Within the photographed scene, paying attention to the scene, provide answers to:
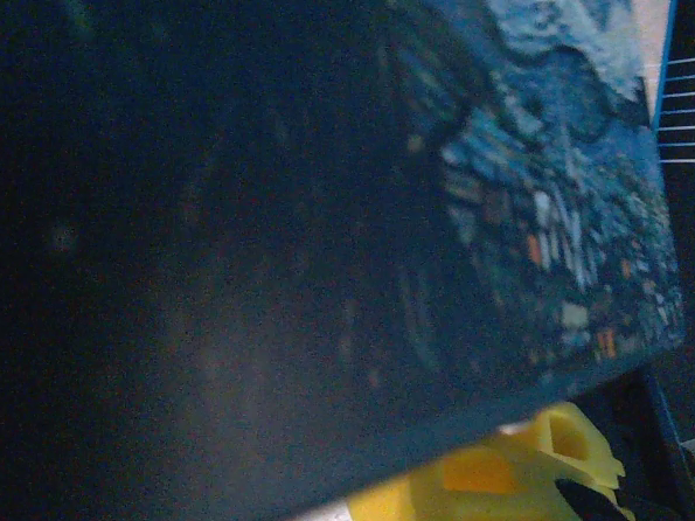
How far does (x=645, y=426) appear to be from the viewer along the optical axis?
0.13 m

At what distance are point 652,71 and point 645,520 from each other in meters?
0.50

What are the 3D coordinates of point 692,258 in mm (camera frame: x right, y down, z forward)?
(398, -2, 526)

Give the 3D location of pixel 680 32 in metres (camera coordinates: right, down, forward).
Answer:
(0.379, -0.260, 0.519)

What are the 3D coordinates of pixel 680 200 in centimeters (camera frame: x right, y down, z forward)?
(38.8, -7.0, 52.9)

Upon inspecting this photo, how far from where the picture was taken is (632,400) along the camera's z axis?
0.14 metres

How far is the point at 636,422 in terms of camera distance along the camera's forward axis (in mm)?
133

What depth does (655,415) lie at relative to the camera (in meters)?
0.13

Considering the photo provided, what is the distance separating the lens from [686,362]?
535mm

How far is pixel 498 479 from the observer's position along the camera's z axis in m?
0.06

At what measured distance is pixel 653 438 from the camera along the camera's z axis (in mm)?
130

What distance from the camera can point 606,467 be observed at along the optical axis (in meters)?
0.11

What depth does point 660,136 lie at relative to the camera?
1.766 feet
